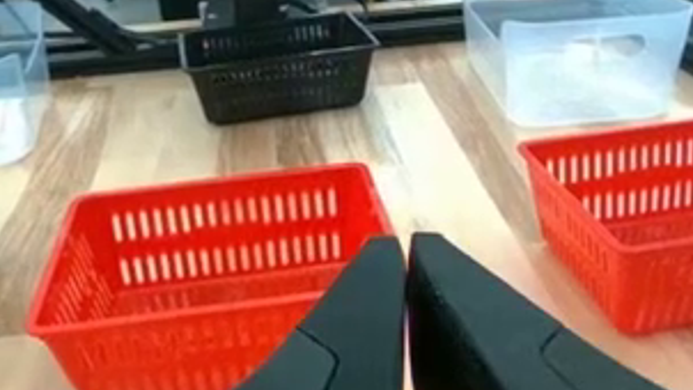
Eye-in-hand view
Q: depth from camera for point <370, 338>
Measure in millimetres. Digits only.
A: 73
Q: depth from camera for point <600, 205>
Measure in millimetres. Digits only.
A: 423
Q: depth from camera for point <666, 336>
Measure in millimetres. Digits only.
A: 349
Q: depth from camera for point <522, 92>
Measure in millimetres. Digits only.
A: 552
